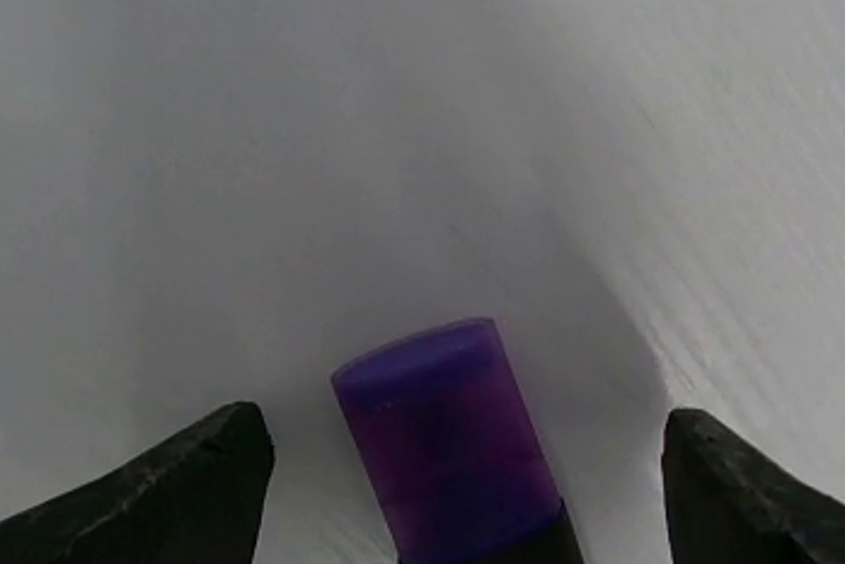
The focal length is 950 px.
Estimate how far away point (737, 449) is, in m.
0.122
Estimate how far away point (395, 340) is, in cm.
14.7
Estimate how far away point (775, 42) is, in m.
0.143
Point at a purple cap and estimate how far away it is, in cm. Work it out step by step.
Location: (449, 446)
Opposite edges: (407, 337), (488, 552)
Span in the image = √((488 − 407)² + (552 − 337)²) = 230 px
True span ≈ 3.4 cm
Distance from the camera = focal length × true span ÷ span in the image = 950 × 3.4 ÷ 230 = 14.0 cm
